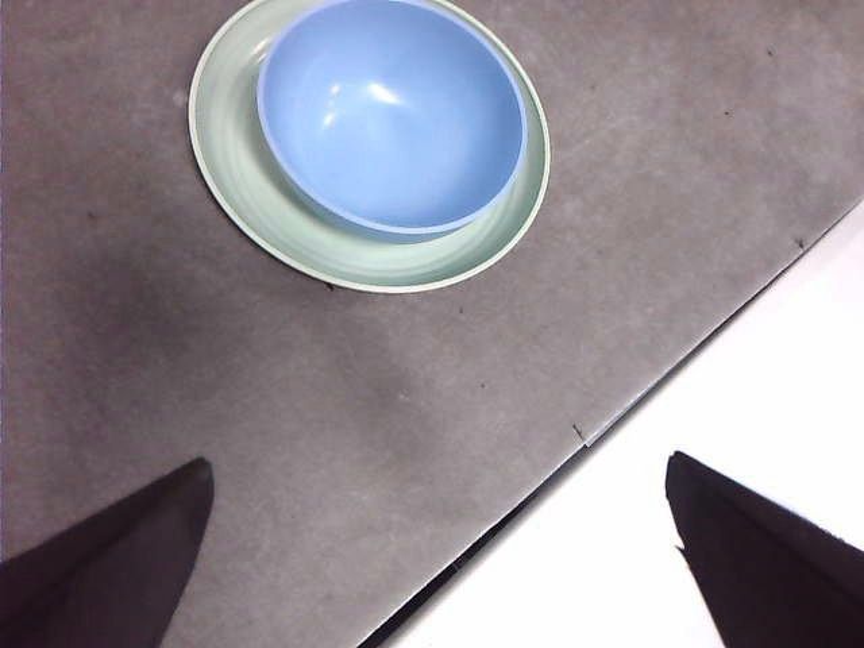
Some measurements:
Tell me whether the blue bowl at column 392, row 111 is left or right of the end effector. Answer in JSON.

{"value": "left"}

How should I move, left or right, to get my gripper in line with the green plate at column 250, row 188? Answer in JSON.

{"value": "left"}

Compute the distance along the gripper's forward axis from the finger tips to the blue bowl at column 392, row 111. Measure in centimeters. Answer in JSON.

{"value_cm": 28.6}

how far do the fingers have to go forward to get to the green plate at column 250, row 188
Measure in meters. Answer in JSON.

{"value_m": 0.232}

